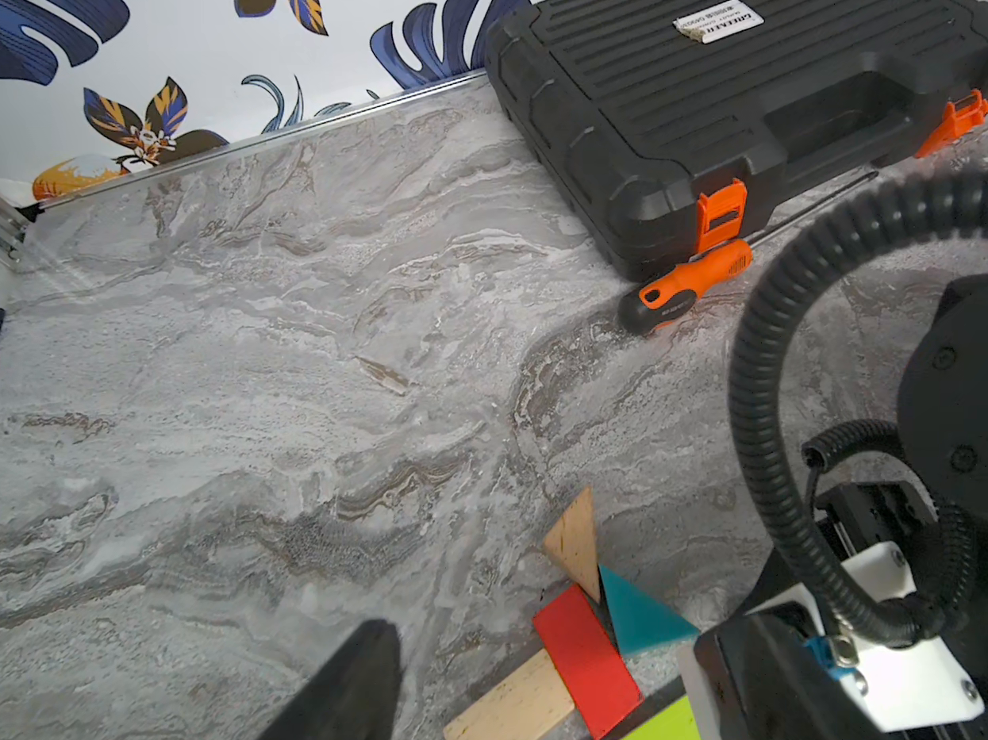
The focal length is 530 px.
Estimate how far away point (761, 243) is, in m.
0.404
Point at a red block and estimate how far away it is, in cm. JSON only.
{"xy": [591, 666], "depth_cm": 26.6}
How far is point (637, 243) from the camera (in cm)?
36.0
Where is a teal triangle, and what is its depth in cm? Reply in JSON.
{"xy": [643, 620], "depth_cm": 27.2}
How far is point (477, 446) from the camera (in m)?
0.346
